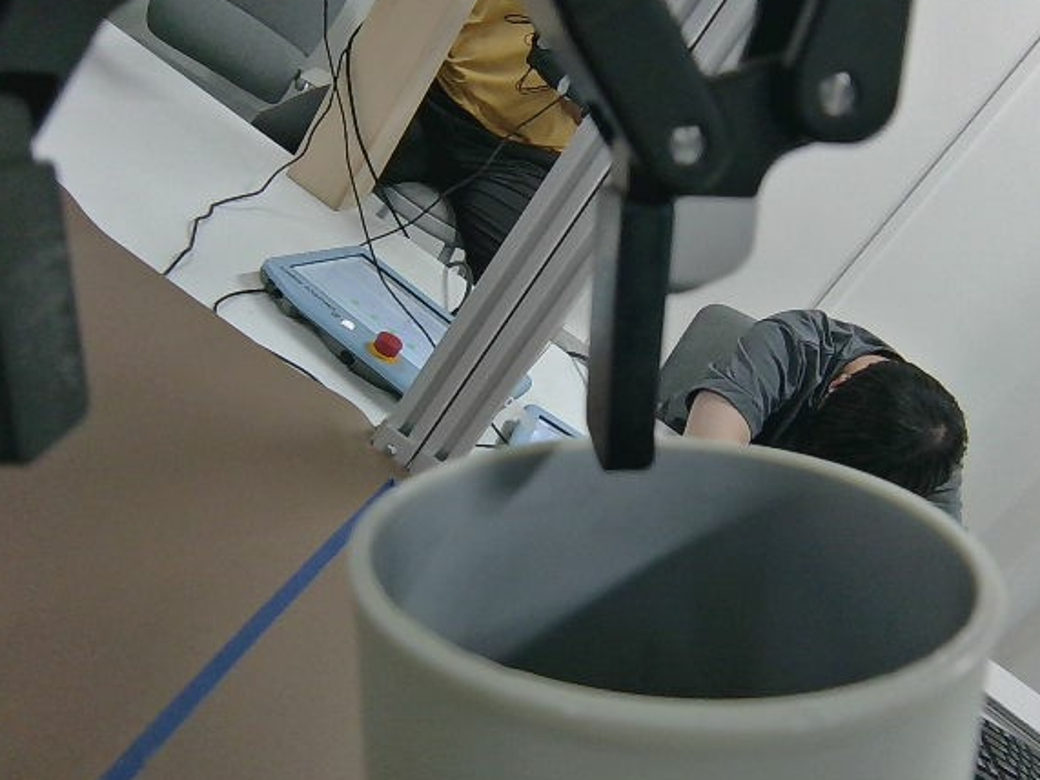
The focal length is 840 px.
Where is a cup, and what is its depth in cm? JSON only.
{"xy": [718, 631], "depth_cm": 15.0}
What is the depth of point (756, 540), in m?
0.14
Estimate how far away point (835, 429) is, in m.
1.18
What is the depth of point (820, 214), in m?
2.36
